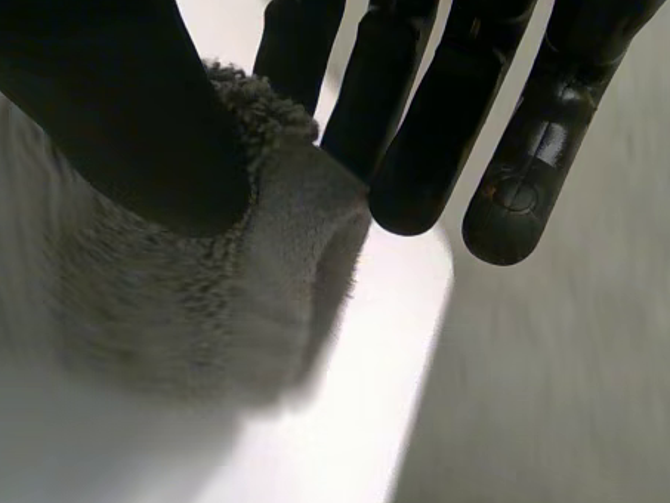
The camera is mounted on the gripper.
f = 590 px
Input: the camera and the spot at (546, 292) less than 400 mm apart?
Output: No
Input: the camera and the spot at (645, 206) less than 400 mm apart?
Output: No
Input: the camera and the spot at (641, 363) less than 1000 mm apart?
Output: Yes
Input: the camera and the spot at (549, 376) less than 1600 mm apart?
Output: Yes
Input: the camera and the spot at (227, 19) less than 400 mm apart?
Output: No
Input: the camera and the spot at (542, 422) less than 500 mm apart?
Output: No
